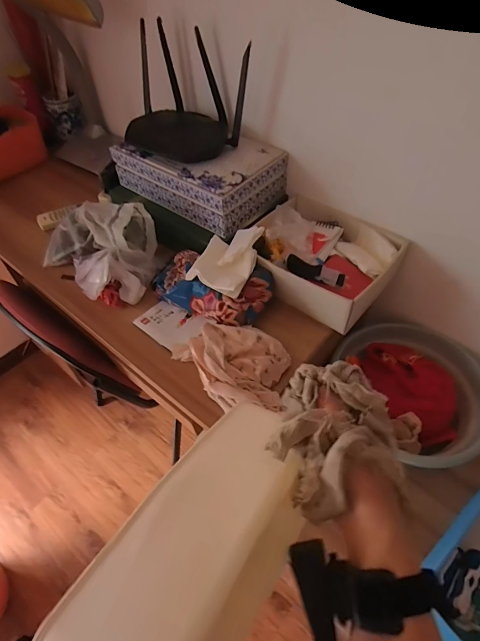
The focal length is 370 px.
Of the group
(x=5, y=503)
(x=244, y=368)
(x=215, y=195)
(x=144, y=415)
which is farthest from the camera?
(x=144, y=415)

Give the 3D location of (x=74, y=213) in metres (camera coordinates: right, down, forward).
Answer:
(-0.344, -0.222, 0.772)

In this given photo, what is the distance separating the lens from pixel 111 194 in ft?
2.991

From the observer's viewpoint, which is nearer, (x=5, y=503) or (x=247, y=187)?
(x=247, y=187)

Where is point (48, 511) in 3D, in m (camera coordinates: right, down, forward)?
(-0.642, 0.640, 1.240)

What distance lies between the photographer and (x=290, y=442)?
297 millimetres

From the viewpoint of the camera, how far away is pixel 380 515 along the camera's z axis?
0.277 meters

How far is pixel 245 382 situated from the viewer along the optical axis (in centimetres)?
59.3

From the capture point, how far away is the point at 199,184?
710mm

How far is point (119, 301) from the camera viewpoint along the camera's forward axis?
28.44 inches

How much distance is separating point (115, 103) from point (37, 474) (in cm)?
125.3

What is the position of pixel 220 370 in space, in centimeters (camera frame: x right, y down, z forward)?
(-3.1, 8.0, 59.2)

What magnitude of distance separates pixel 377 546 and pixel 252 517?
94 millimetres

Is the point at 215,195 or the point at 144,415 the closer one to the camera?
the point at 215,195

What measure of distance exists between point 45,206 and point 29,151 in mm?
223

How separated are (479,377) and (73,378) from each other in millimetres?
1332

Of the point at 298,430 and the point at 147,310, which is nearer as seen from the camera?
the point at 298,430

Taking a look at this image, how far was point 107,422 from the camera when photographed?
4.629 ft

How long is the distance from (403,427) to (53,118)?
1248 mm

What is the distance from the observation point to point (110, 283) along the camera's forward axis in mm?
737

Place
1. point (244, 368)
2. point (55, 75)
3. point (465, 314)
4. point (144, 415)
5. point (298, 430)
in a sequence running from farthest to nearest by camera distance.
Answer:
point (144, 415), point (55, 75), point (465, 314), point (244, 368), point (298, 430)

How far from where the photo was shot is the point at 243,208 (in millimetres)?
742

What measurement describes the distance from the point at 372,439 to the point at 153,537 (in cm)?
18.2
